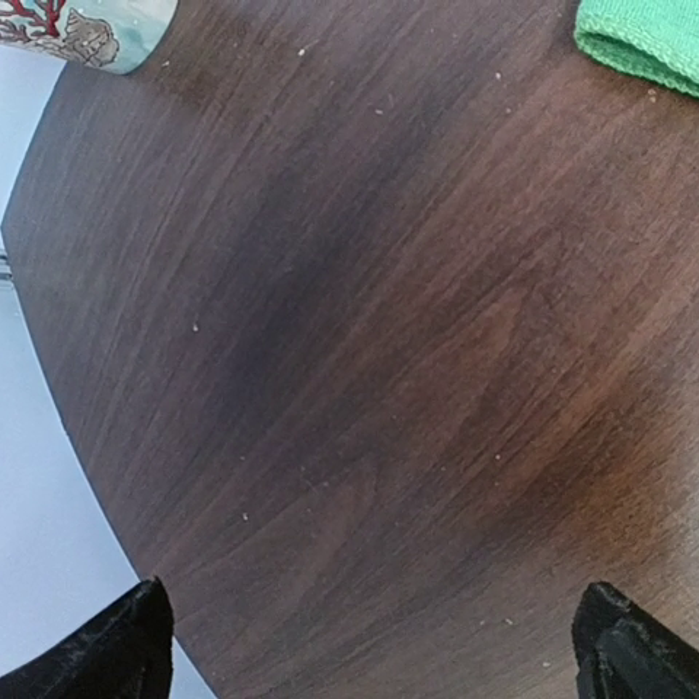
Query: From the wrist camera view, is the mug at (x=108, y=35) on the gripper's left side?
a. Yes
b. No
Result: a.
Query: How much reach is still needed along the approach axis to get level with the mug at (x=108, y=35)?
a. 86.8 cm
b. 178.9 cm
c. 42.2 cm
d. 20.5 cm
Result: d.
Query: In the end effector frame, what up/down move lines me up with the mug at (x=108, y=35)?
a. up: 17.2 cm
b. down: 17.2 cm
Result: a.
